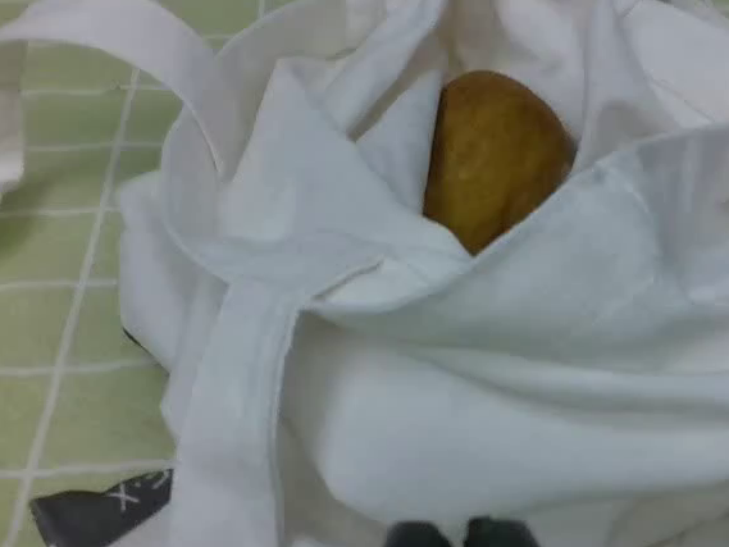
Locate the small dark tag and estimate the distance from the camera (millimetres).
(101, 511), 273 mm

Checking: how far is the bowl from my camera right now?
This photo doesn't show any bowl.

Does the point at (76, 511) or the point at (162, 119) sit farther from the camera?
the point at (162, 119)

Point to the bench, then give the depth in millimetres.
I can't tell, because I don't see any bench.

